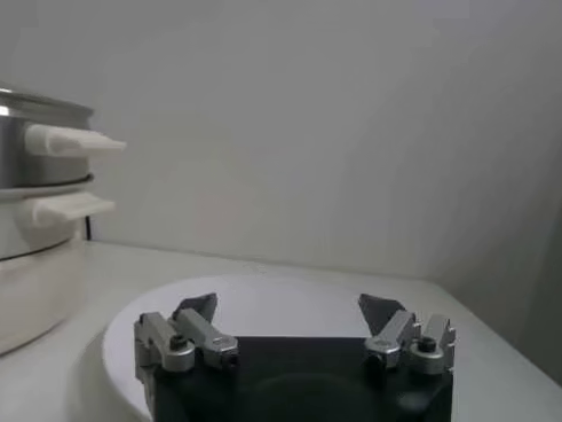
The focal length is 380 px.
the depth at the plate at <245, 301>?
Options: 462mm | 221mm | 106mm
462mm
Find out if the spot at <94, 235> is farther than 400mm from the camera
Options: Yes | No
Yes
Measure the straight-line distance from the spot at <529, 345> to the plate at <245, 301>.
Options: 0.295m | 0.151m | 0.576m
0.576m
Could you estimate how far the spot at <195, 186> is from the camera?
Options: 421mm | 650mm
650mm
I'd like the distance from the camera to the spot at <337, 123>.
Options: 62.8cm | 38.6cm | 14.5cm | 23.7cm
62.8cm
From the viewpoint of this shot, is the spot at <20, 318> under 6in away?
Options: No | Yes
No
